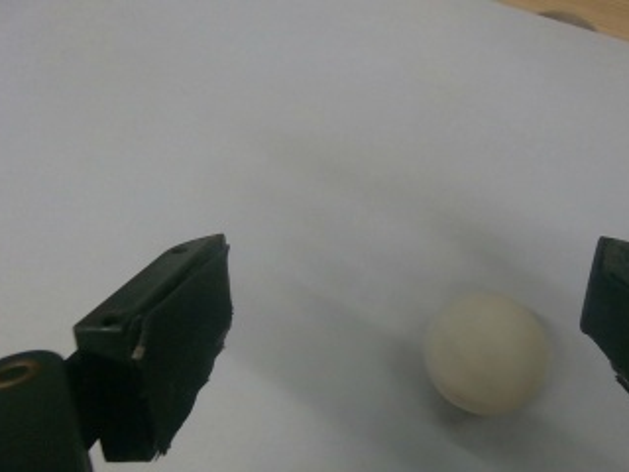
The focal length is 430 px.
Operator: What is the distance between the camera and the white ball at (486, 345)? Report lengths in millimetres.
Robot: Somewhere near 129 mm.
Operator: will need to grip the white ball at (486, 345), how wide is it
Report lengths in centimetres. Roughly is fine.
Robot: Roughly 4 cm.
